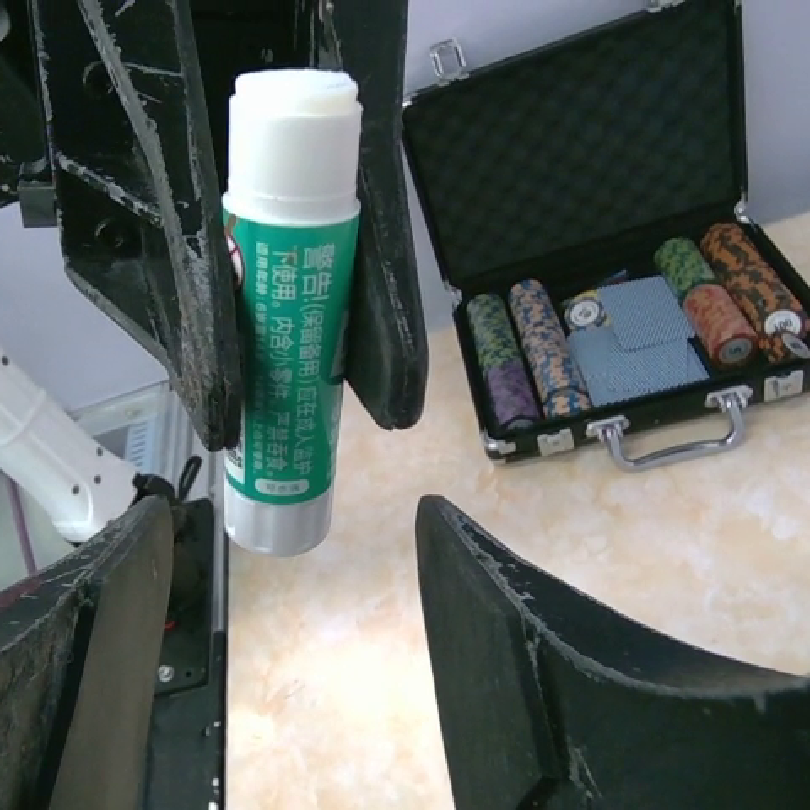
### How far apart are the fingertips and the green glue stick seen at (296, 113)? (Unit: cm)
8.3

